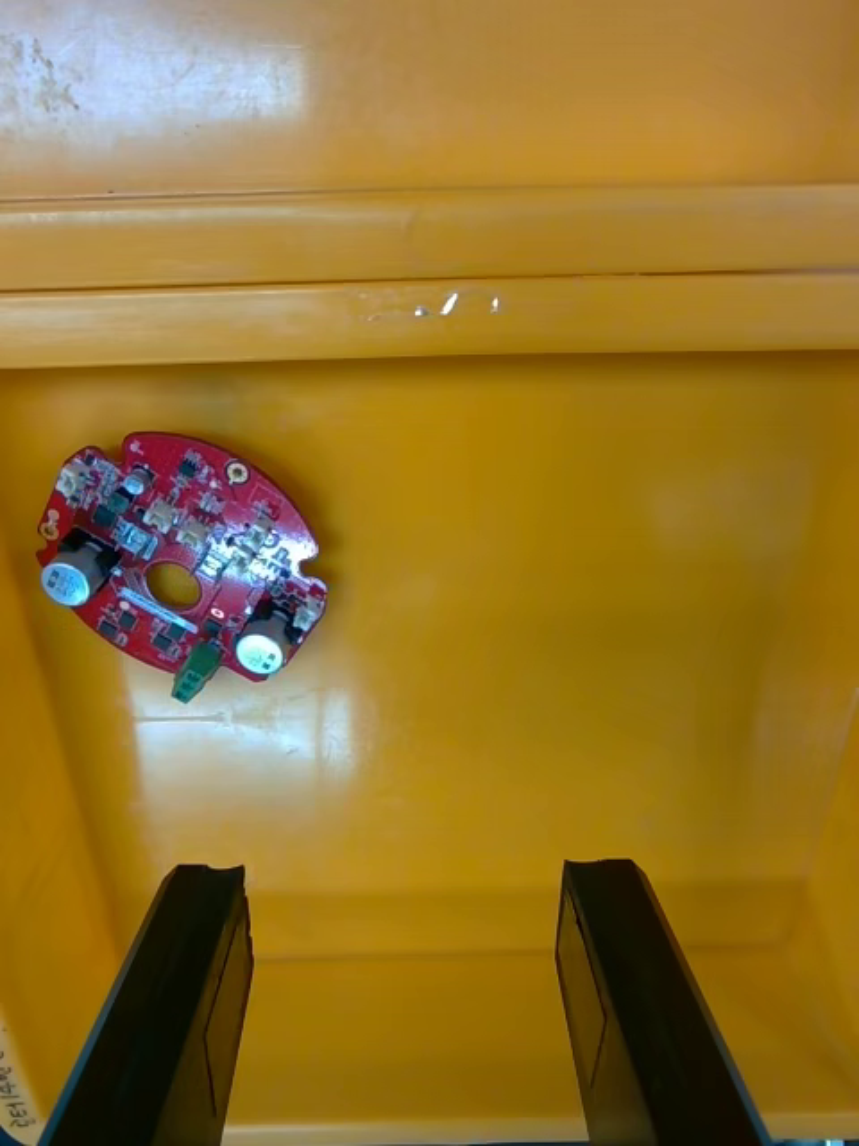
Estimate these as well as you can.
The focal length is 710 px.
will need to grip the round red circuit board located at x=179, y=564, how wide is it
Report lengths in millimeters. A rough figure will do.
90 millimetres.

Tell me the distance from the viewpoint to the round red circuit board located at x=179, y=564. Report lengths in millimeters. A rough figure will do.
224 millimetres.

